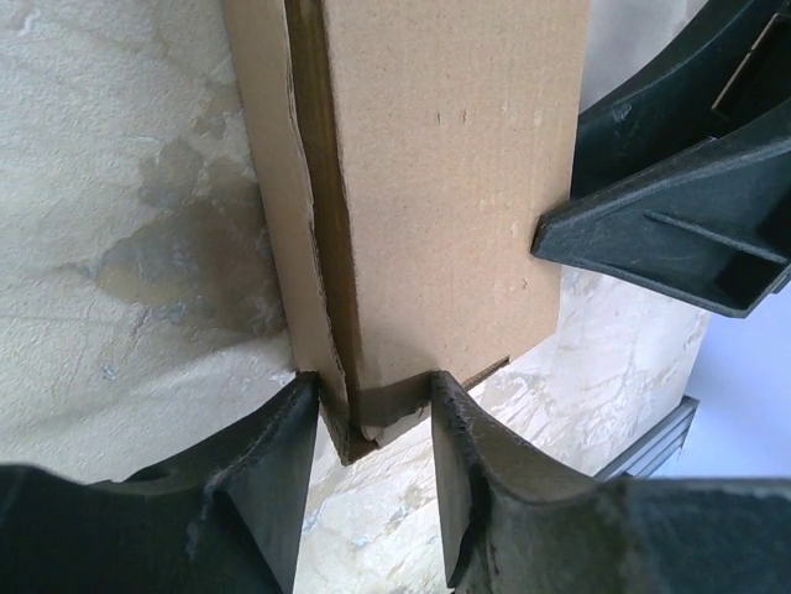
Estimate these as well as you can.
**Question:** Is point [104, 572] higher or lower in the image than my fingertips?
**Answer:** In the image, point [104, 572] appears lower than the fingertips.

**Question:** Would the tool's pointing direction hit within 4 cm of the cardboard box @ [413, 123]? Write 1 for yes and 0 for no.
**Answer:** 0

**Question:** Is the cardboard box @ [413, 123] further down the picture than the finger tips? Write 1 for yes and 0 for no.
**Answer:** 0.

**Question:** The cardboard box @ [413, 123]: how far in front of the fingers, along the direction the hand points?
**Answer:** Still 2.2 cm.

